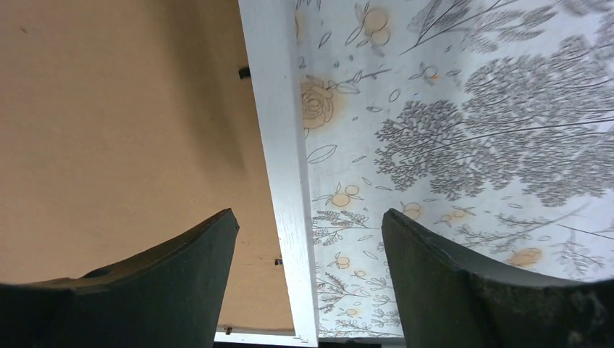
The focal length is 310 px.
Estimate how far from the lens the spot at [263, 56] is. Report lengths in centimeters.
Roughly 13.3 cm.

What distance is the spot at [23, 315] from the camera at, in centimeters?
Approximately 4.4 cm.

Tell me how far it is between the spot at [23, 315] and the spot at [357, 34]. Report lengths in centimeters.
I get 14.7 cm.

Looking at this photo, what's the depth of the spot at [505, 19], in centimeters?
About 13.6 cm from the camera.

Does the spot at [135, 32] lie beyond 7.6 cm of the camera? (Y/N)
Y

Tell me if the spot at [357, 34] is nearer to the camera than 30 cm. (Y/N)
Y

